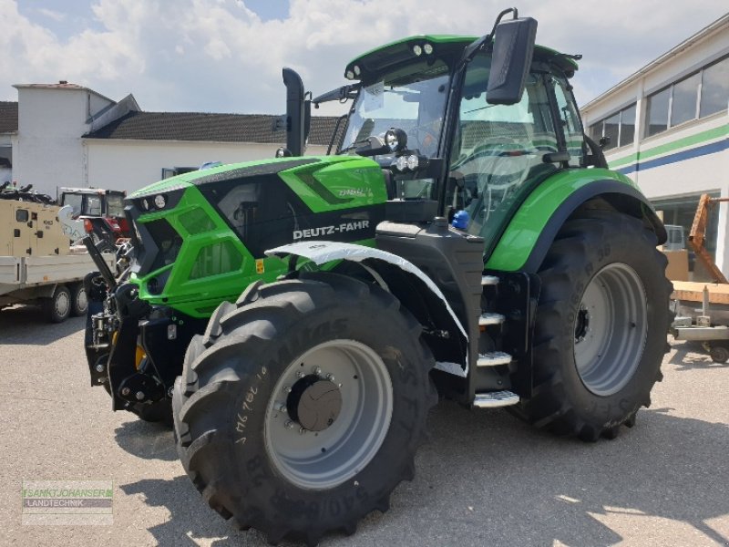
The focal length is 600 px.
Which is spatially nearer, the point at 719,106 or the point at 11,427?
the point at 11,427

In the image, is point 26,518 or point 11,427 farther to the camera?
point 11,427

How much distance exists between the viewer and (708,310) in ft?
22.1

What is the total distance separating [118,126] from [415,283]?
28.9m

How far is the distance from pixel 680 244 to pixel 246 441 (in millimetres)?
12261

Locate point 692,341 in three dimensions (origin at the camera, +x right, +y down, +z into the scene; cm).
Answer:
(402, 83, 742)

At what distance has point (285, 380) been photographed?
2.90 metres

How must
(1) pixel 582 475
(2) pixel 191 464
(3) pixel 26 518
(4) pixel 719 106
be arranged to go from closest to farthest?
(2) pixel 191 464 → (3) pixel 26 518 → (1) pixel 582 475 → (4) pixel 719 106

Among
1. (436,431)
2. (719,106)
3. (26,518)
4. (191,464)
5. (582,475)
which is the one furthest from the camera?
(719,106)

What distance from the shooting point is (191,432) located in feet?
8.37

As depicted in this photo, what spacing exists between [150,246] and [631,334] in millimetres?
3334

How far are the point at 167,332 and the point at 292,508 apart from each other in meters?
1.15

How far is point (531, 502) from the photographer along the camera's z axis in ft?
10.5

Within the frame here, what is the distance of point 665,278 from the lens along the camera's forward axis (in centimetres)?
440

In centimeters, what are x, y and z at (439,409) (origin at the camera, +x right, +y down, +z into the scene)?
(57, 104, 461)

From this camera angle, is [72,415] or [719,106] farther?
[719,106]

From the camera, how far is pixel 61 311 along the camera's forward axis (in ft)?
30.5

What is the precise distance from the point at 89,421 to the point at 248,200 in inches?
92.7

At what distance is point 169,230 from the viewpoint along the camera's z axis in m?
3.28

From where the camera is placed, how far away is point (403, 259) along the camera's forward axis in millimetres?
3070

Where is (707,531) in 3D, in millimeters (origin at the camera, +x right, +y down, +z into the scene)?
(1667, 1256, 2936)

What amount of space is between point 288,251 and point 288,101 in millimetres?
1901

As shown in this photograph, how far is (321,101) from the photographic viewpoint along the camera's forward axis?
16.3 ft
